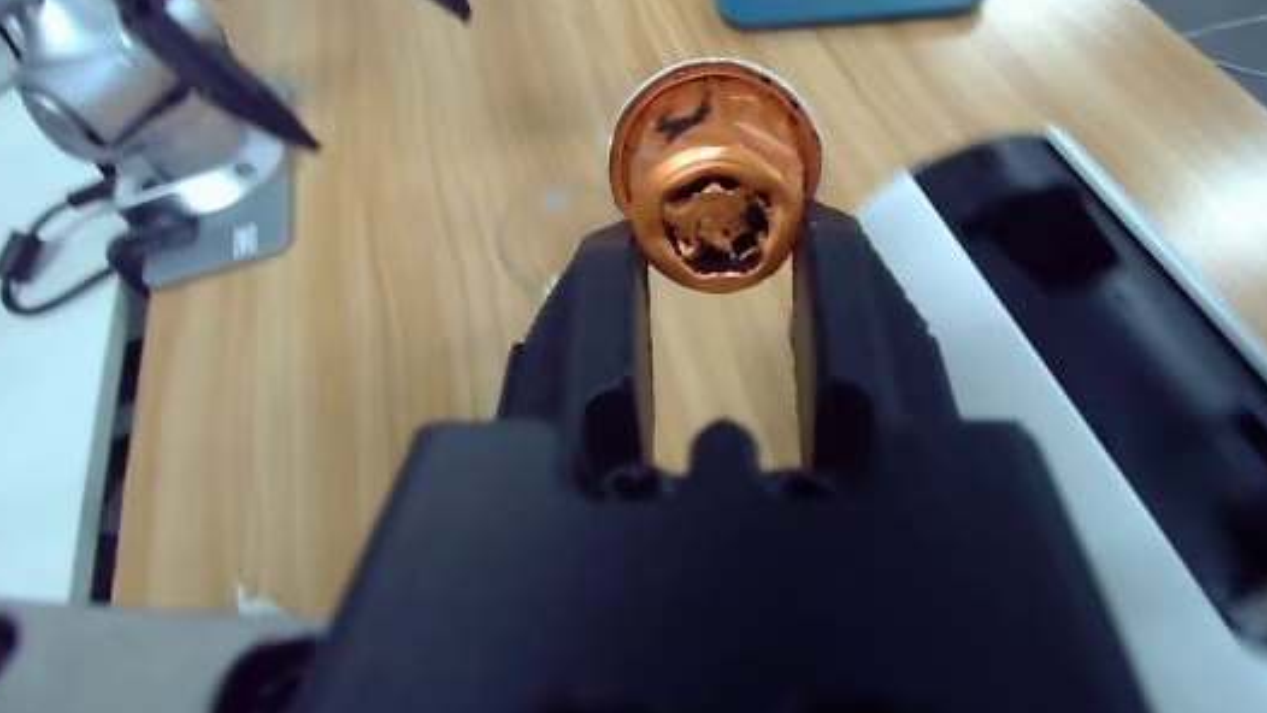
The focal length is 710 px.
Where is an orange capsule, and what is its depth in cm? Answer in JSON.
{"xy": [716, 174], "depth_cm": 10.4}
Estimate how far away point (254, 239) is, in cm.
51.5
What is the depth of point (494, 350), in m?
0.459
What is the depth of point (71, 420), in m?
0.451
